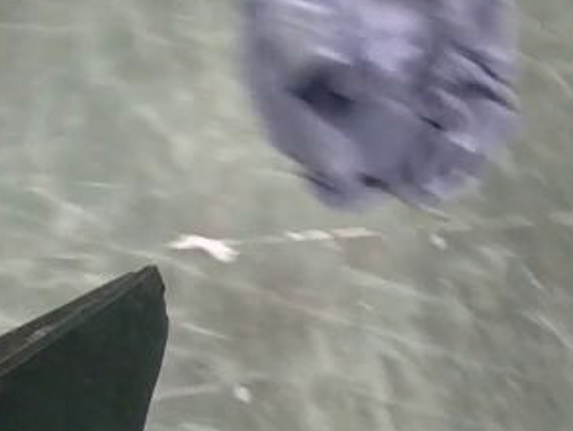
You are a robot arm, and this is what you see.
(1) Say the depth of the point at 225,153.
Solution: Somewhere near 50.9 cm.
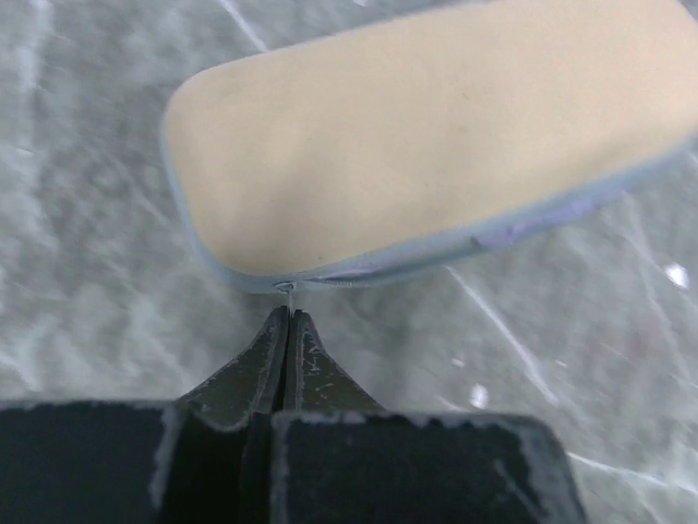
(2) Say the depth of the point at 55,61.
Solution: Somewhere near 17.2 cm.
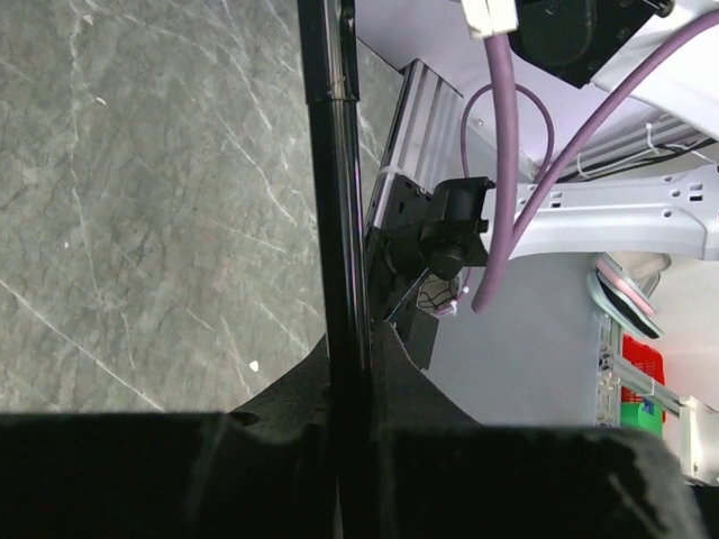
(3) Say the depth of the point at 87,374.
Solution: Somewhere near 37.8 cm.
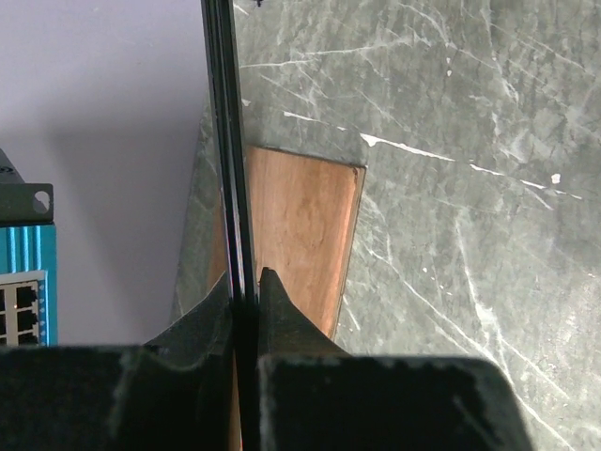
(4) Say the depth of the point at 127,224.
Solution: Somewhere near 56.6 cm.
